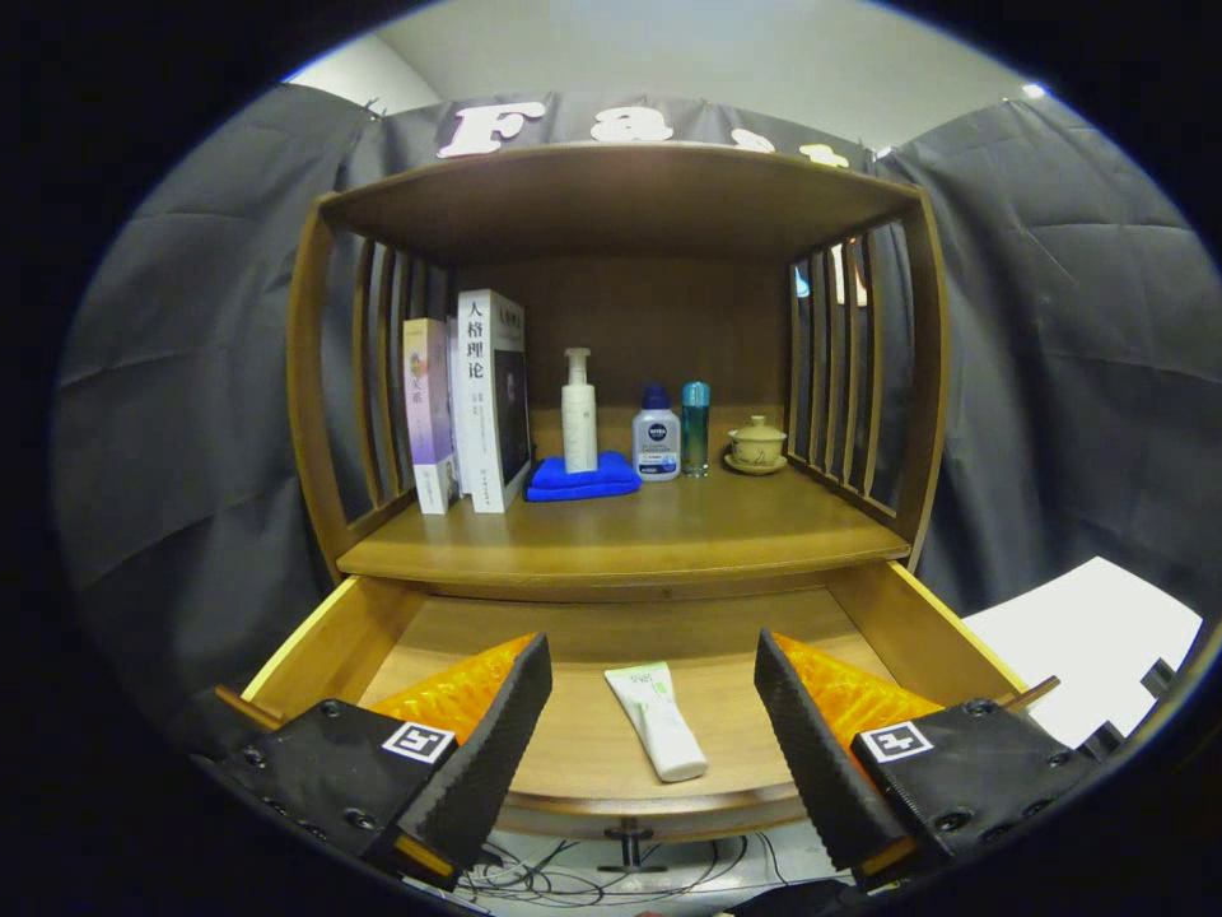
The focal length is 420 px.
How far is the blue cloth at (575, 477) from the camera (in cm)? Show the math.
Actual size ≈ 12.4 cm
Opposite edges: (529, 482), (634, 471)
Size in the image = √((634 − 529)² + (482 − 471)²) = 106 px
Distance from the camera = focal length × actual size / size in the image = 420 × 12.4 / 106 = 49.1 cm
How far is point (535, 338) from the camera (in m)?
0.575
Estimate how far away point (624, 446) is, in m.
0.637
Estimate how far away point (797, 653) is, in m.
0.123
